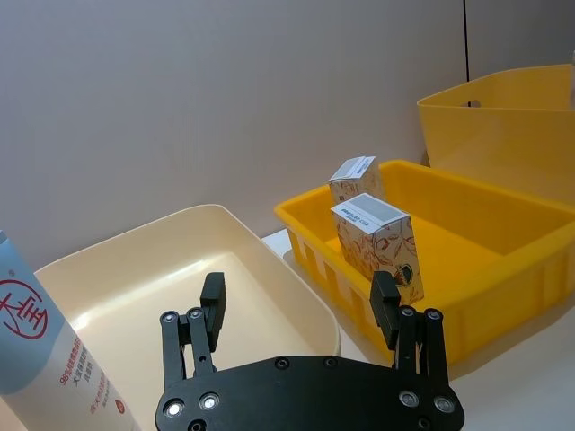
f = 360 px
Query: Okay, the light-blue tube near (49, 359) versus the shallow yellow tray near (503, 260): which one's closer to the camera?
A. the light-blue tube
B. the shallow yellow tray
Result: A
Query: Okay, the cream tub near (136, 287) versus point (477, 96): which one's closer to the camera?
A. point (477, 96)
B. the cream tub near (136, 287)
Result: B
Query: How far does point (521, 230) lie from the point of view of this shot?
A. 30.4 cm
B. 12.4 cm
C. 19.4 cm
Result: A
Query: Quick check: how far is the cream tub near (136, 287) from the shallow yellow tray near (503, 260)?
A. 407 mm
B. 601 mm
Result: A
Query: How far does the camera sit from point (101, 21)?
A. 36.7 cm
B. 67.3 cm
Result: A
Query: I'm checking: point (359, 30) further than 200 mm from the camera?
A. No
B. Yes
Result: B
